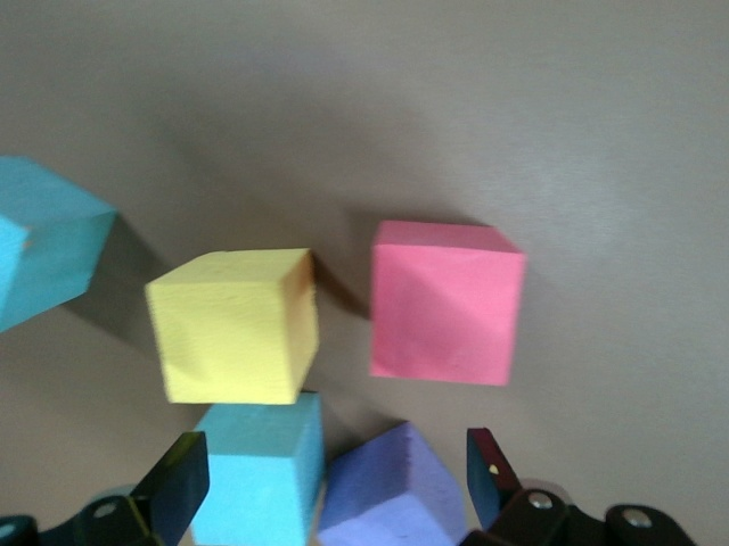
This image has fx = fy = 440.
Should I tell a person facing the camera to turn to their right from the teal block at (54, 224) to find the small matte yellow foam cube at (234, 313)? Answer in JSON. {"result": "no"}
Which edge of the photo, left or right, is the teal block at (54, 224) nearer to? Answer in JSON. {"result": "left"}
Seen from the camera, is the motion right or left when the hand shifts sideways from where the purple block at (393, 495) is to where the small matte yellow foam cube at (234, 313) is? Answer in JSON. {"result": "left"}
